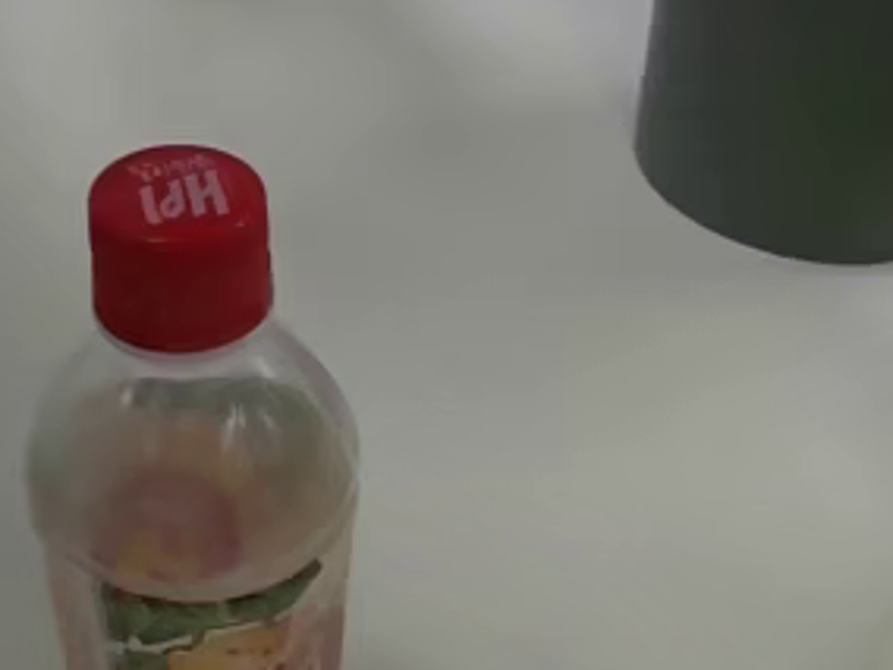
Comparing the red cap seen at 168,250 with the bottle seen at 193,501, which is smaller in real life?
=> the red cap
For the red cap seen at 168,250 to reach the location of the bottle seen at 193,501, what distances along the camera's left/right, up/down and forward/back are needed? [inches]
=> 0.1 in to the right, 1.6 in down and 1.1 in forward
